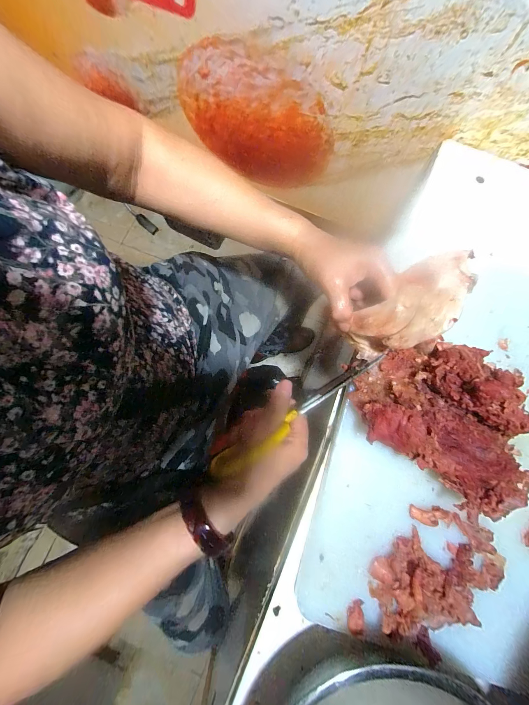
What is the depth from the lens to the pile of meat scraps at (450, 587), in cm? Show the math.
Opposite edges: (368, 572), (504, 572)
True size parallel to the image plane ≈ 14.5 cm
Size in the image = 504 - 368 = 136 px
Focal length ≈ 270 px
Distance from the camera = focal length · true size / size in the image = 270 · 14.5 / 136 = 28.8 cm
